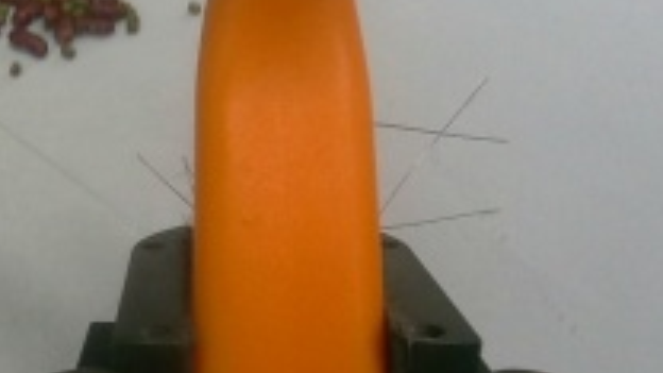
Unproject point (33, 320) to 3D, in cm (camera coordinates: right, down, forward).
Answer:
(-9.0, 4.0, 19.7)

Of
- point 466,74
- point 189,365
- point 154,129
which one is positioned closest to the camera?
point 189,365

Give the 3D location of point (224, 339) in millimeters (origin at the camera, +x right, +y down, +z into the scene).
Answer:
(-12, 18, 79)

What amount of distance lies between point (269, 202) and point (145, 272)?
0.020 meters

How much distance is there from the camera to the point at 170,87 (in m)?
0.252

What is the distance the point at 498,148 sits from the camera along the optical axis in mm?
258

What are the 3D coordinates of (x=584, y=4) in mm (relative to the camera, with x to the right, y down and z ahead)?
(97, -71, 303)

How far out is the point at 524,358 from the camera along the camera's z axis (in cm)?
21.6

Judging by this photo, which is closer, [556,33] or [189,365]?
[189,365]

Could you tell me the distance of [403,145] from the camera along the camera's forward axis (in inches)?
9.96

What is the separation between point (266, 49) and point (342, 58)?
0.010m

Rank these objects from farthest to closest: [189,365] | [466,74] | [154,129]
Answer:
1. [466,74]
2. [154,129]
3. [189,365]

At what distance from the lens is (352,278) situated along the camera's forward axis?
0.275ft

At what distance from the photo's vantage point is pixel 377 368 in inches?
3.19

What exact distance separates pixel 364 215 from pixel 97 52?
0.656 feet

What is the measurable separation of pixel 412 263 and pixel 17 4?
22.7 cm

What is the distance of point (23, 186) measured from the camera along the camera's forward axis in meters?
0.221

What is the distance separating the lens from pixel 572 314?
0.227 meters

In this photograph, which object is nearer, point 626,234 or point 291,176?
point 291,176

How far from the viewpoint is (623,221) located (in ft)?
0.815

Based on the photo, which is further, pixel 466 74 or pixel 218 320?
pixel 466 74

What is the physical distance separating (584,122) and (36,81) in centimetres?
19.9

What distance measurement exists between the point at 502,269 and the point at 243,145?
0.524ft
